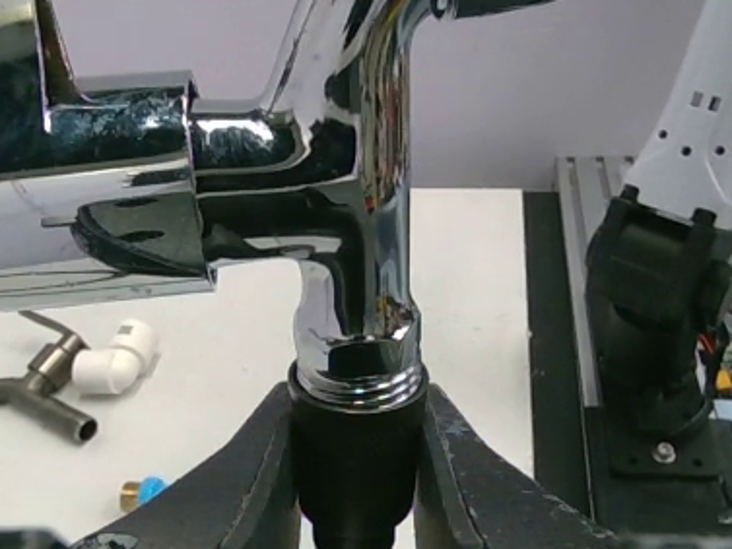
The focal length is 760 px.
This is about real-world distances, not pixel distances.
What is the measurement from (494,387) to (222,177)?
0.496m

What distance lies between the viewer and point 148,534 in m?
0.077

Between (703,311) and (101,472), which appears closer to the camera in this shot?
(703,311)

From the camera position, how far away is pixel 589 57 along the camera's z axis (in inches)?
29.14

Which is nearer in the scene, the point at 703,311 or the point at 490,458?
the point at 490,458

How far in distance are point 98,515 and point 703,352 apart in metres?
0.429

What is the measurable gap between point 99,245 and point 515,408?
48.7 cm

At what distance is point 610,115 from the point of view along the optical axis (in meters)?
0.774

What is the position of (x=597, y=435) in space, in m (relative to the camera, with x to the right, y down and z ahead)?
(0.157, 0.110, 0.512)

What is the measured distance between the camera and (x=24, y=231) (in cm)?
9.0

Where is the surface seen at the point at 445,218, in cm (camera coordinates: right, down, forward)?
(7.7, -5.4, 74.1)

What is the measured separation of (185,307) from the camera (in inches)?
26.14

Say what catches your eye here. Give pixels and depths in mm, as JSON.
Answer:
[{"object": "grey faucet", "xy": [43, 388], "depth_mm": 575}, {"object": "chrome faucet", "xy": [325, 165], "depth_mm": 94}]

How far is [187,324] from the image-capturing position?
64.5 cm

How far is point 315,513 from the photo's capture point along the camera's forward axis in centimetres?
12.2

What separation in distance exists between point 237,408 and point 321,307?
0.479 metres

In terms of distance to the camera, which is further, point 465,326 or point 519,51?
point 519,51

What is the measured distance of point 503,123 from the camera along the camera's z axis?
0.793m
